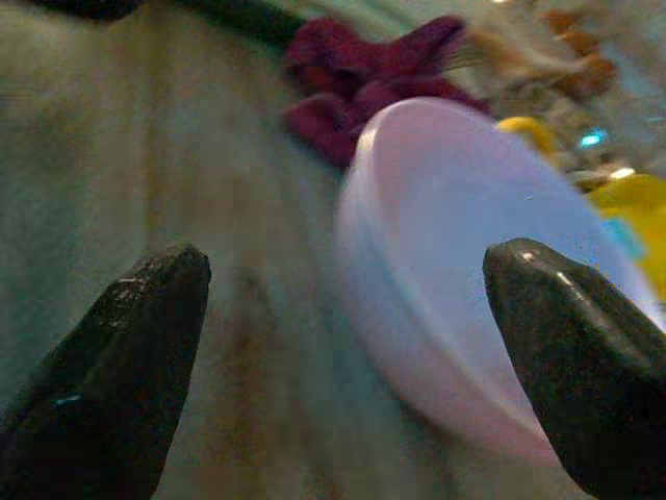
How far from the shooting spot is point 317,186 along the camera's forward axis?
0.196 metres

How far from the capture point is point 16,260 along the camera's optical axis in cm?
12.0

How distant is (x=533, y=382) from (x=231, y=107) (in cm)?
17.2

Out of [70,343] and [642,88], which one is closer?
[70,343]

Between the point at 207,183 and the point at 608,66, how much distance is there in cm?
51.0

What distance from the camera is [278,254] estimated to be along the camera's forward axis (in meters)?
0.164

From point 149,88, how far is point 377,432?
0.544 feet

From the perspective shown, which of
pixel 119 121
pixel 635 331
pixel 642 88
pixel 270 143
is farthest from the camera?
pixel 642 88

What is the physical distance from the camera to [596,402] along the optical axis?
62 millimetres

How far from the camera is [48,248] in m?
0.125

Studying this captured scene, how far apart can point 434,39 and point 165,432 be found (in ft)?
0.793

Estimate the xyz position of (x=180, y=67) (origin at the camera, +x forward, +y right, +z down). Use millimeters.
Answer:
(197, -71, -83)

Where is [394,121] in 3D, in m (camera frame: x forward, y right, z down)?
(0.163, 0.025, -0.048)

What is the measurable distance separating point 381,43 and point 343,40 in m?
0.023

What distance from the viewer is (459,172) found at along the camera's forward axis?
19.1 cm

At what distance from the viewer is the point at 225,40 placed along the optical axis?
0.225 meters

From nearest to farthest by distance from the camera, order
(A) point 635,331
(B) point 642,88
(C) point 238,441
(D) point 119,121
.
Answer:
(A) point 635,331 → (C) point 238,441 → (D) point 119,121 → (B) point 642,88

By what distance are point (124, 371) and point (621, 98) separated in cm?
61.6

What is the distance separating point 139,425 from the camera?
64 mm

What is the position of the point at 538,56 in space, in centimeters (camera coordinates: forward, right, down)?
(41.0, 20.5, -18.4)

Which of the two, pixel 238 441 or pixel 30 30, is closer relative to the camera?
pixel 238 441

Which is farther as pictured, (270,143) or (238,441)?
(270,143)

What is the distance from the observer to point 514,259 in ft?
0.286
